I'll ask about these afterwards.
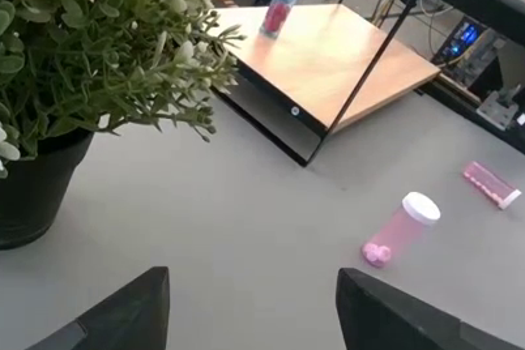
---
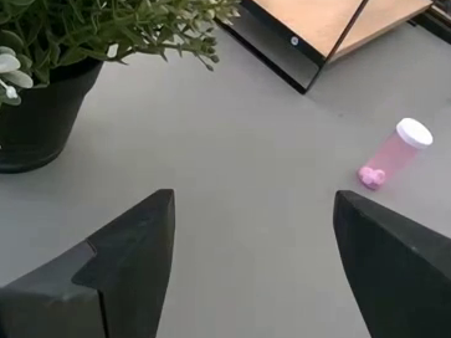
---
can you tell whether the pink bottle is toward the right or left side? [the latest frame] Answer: right
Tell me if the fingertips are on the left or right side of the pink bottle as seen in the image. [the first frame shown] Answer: left
